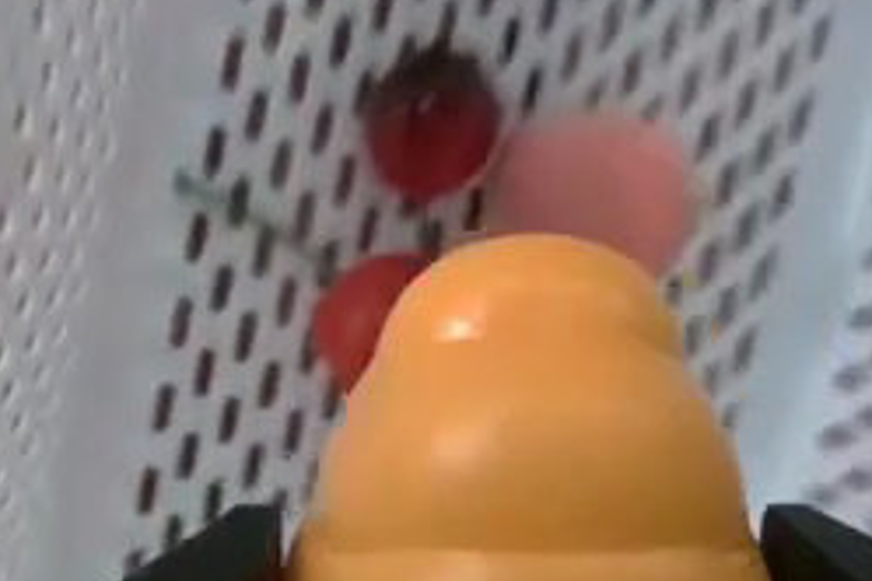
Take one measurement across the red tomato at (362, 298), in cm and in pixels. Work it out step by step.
Actual size ≈ 2.0 cm
Edges: (325, 362), (387, 257)
Size in pixels = √((387 - 325)² + (362 - 257)²) = 122 px
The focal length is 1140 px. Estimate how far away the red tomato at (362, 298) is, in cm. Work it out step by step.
Depth = focal length × actual size / size in pixels = 1140 × 2.0 / 122 = 18.7 cm
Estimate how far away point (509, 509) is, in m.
0.09
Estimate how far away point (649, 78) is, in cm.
19.8
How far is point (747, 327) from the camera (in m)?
0.21
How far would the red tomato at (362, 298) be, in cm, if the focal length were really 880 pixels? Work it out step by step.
Depth = focal length × actual size / size in pixels = 880 × 2.0 / 122 = 14.4 cm
